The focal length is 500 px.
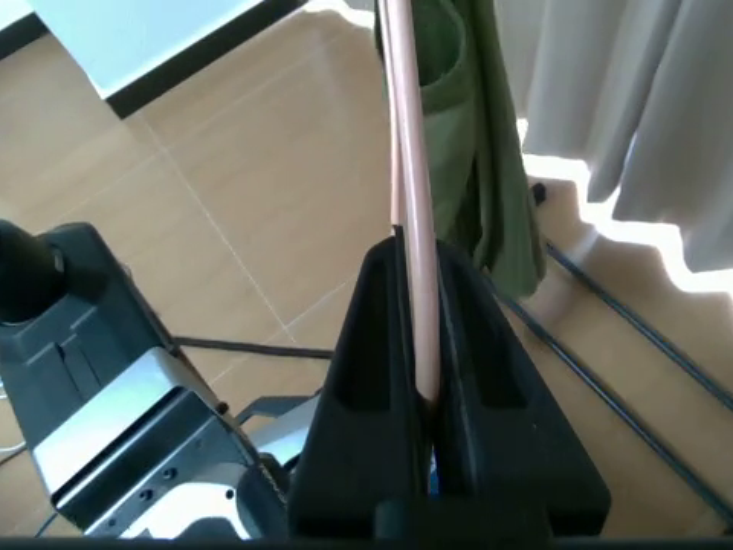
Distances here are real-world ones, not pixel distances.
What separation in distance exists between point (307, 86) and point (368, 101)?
0.752 ft

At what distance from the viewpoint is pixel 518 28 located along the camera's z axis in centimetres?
98.1

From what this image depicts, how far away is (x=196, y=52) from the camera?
1787 millimetres

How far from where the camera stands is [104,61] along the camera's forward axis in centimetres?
174.1

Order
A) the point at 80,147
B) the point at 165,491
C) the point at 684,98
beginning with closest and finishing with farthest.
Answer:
the point at 165,491 < the point at 684,98 < the point at 80,147

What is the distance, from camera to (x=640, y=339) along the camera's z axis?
39.86 inches

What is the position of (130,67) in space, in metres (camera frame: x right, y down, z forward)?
(-0.847, -0.743, 1.800)

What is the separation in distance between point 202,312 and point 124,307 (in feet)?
2.920

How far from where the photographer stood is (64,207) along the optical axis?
167.0cm

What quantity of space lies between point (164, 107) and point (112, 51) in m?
0.266

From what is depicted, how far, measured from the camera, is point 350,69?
155.7 cm

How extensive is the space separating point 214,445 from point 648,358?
2.956 ft

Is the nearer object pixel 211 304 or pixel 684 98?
pixel 684 98

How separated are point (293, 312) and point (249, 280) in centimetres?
17.2

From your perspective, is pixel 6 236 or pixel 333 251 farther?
pixel 333 251

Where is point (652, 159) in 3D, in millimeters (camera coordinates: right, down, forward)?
(594, -239, 1015)

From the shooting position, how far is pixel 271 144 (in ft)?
5.008

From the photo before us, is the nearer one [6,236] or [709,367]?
[6,236]

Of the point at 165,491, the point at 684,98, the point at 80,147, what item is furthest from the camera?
the point at 80,147

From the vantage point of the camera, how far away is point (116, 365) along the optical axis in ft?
1.506

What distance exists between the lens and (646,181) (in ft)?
3.471

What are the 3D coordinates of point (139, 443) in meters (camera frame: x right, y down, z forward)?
(-0.192, 0.143, 0.425)

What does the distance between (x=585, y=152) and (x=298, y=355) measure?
0.815 m
